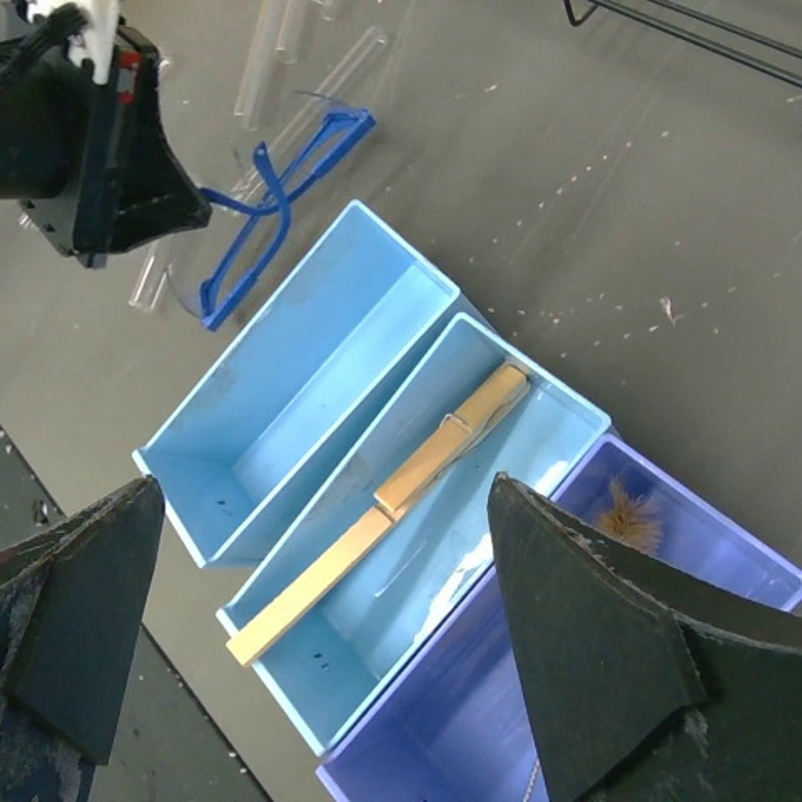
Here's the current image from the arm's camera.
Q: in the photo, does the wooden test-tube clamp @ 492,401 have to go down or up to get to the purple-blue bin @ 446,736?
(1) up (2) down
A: 2
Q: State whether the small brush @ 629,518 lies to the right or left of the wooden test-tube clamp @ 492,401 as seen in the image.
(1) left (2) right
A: 2
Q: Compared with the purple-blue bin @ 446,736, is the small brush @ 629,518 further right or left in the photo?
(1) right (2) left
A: 1
